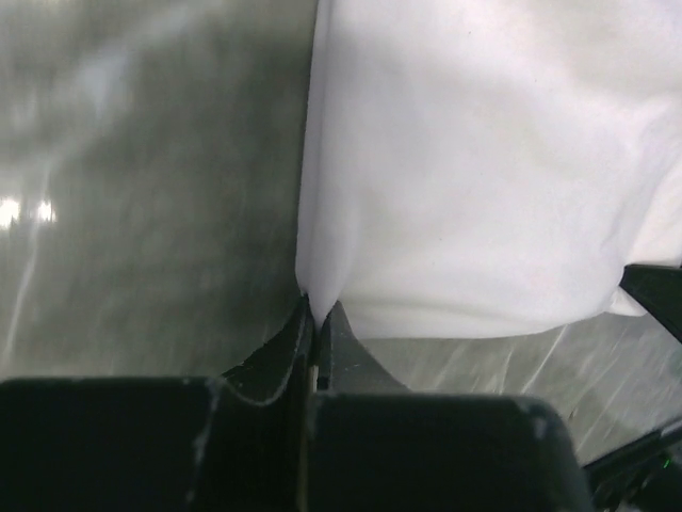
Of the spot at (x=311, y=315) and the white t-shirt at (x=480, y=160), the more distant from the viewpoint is the white t-shirt at (x=480, y=160).
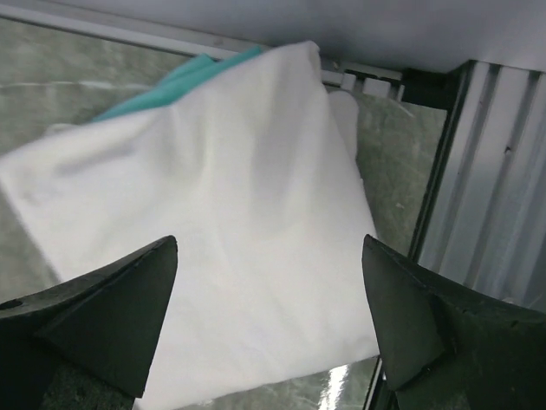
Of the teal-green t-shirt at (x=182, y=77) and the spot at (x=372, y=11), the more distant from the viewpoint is the teal-green t-shirt at (x=182, y=77).
